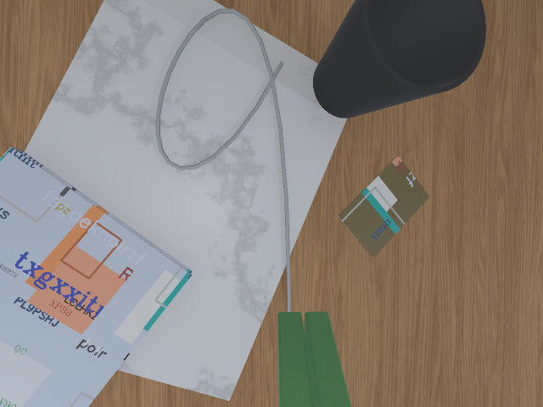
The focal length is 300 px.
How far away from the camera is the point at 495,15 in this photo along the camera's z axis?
1.036 feet

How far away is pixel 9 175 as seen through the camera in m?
0.198

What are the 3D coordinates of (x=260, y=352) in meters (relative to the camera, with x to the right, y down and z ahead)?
(-0.009, 0.127, 0.255)

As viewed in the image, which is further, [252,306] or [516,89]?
[516,89]

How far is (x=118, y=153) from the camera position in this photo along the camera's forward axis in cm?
22.5

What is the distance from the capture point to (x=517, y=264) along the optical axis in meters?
0.325

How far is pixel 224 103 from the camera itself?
0.804 feet

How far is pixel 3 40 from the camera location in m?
0.208

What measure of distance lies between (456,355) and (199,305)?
267 mm

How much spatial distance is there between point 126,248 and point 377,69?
0.204 m

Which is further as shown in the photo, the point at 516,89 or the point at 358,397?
the point at 516,89

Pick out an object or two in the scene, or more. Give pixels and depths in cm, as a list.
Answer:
- cup [406,45]: 23.1 cm
- card [384,207]: 28.3 cm

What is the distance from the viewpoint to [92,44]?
0.724 feet

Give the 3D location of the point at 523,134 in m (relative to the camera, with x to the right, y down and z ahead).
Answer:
(0.276, -0.076, 0.326)

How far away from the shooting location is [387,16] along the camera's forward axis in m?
0.222

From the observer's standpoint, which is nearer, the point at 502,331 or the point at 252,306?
the point at 252,306

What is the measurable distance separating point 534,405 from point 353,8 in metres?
0.449

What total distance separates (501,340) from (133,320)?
36.9cm
